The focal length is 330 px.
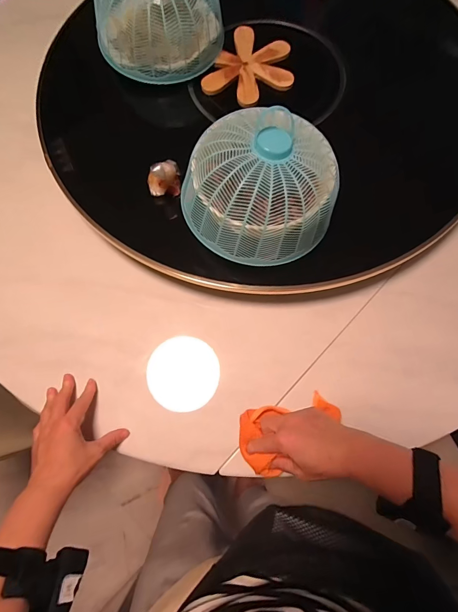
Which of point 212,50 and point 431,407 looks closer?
point 431,407

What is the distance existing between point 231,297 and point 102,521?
995 mm

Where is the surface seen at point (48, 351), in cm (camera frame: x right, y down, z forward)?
(-27.6, 6.9, 49.9)

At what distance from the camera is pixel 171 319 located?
528mm

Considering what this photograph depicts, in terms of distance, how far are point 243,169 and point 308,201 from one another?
84 mm

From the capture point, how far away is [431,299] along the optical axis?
52.1 cm

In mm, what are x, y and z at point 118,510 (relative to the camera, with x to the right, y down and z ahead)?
(-373, 691, 1106)

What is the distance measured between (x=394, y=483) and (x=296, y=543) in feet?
0.427

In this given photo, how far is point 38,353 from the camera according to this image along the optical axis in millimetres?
496

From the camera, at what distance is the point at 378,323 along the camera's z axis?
50.8cm

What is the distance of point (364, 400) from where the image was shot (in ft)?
1.564

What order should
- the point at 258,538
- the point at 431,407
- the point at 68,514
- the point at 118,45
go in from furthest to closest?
1. the point at 68,514
2. the point at 118,45
3. the point at 431,407
4. the point at 258,538

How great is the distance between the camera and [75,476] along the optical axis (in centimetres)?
37.3

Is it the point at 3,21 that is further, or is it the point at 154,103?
the point at 3,21

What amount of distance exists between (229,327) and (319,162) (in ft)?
0.881

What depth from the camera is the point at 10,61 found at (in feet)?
2.138

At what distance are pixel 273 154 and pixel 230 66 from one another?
29.9 centimetres

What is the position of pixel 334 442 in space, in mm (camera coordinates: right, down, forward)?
(117, 151, 362)

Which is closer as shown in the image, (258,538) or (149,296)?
(258,538)

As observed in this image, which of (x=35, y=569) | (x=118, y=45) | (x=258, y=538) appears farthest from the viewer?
(x=118, y=45)

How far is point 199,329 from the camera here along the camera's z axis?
52.9 cm

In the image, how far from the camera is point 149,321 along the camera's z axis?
20.53 inches

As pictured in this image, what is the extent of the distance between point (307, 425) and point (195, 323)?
9.19 inches
